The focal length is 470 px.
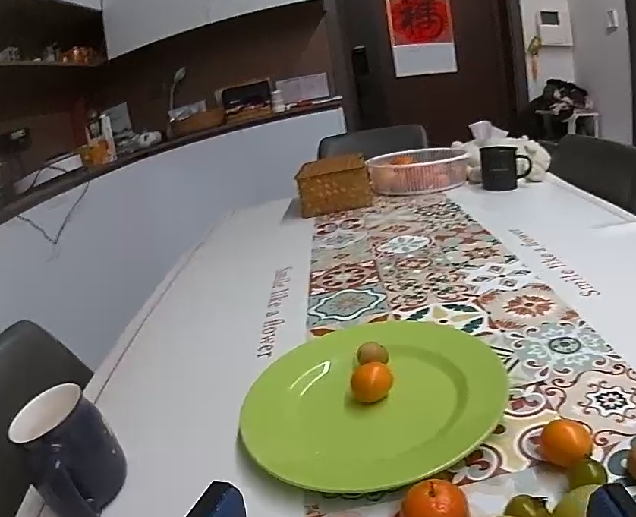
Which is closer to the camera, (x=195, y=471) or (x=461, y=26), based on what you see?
(x=195, y=471)

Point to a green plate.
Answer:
(300, 445)

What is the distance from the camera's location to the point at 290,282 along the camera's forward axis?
70.2 cm

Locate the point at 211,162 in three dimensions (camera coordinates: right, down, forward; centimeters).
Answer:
(-50.3, -45.8, 211.8)

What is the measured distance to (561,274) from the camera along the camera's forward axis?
0.55 m

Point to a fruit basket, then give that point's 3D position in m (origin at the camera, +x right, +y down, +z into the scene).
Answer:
(418, 170), at (0.225, -0.209, 1.059)

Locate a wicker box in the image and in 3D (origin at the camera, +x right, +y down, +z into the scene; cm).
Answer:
[335, 185], at (3.4, -16.3, 104.0)

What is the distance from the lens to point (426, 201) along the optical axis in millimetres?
1011

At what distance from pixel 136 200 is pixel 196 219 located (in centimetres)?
38.5

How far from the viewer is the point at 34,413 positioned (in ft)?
1.13

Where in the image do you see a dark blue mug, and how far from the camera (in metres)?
(69, 452), 0.307 metres

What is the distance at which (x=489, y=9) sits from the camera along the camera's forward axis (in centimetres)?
227.6

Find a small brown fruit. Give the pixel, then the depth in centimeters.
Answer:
[374, 352], 41.3 centimeters

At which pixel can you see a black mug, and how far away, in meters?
[502, 166], 0.989 meters

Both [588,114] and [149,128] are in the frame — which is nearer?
[588,114]

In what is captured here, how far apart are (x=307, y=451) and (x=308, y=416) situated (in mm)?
49

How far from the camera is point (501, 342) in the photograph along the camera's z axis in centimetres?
42.7

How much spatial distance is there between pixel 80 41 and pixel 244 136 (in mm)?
1141

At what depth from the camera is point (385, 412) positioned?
0.36m

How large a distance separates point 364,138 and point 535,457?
139.1cm

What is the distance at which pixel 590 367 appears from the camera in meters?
0.35

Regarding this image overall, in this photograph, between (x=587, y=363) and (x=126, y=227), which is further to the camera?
(x=126, y=227)

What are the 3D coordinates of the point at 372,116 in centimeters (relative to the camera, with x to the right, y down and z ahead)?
(26.8, -79.2, 250.1)
